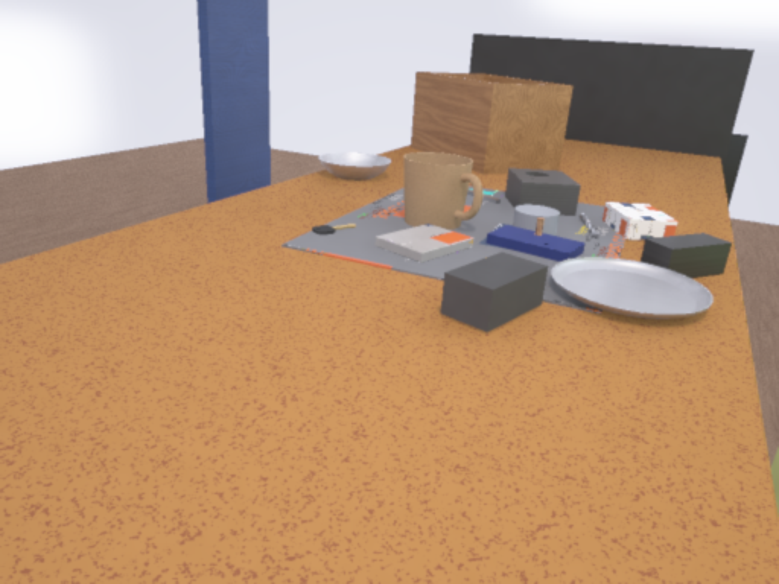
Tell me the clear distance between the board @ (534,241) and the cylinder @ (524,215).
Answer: 7 mm
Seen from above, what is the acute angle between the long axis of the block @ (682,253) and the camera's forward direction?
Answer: 64°
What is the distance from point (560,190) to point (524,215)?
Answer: 125 mm
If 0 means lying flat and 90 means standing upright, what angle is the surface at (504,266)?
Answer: 0°
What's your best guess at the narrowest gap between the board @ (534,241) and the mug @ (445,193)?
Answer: 27 mm
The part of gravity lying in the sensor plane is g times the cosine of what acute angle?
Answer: 22°
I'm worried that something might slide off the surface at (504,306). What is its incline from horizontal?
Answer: 90°
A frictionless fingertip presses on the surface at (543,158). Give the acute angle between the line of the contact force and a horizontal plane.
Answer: 0°
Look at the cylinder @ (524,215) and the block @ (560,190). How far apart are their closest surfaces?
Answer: 62 mm
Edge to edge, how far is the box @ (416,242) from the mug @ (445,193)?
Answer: 10 mm
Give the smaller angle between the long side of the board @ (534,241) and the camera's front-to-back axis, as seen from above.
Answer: 56°
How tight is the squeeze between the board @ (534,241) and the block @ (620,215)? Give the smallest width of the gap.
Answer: 93 mm
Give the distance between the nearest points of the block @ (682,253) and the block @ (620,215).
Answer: 71 mm
